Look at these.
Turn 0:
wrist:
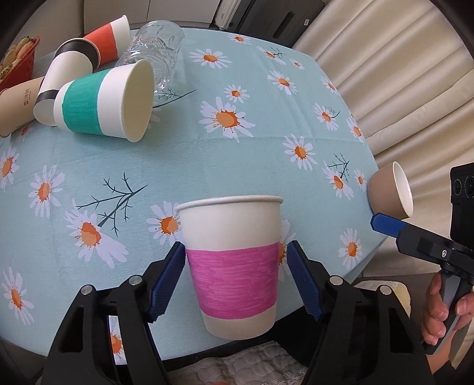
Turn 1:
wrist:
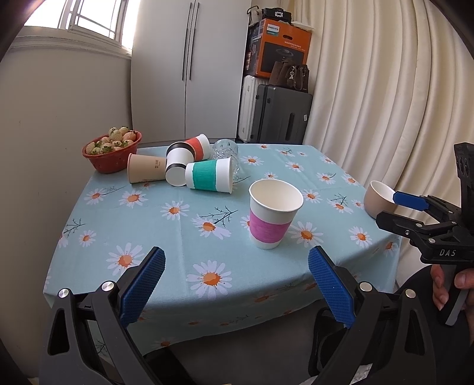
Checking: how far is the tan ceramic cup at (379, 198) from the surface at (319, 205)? The distance is about 0.153 meters.
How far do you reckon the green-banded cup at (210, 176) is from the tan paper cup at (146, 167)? They're about 0.148 meters apart.
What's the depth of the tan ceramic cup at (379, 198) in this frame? The depth is 0.329 meters.
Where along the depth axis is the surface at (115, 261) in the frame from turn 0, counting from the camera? The camera is 0.120 meters from the surface at (115, 261) in the frame from turn 0.
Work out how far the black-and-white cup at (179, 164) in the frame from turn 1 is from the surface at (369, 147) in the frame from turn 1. Somewhere around 1.036 meters.
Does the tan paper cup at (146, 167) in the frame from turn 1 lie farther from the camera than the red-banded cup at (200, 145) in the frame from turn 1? No.
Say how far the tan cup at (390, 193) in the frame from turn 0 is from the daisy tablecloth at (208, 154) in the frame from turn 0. Around 0.268 meters, point to point.
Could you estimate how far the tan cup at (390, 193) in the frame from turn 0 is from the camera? The depth is 0.210 meters.
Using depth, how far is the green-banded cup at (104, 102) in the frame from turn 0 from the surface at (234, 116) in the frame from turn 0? Looks like 0.149 meters.
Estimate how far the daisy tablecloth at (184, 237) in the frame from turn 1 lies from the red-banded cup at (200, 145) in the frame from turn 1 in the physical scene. My estimate is 0.262 meters.
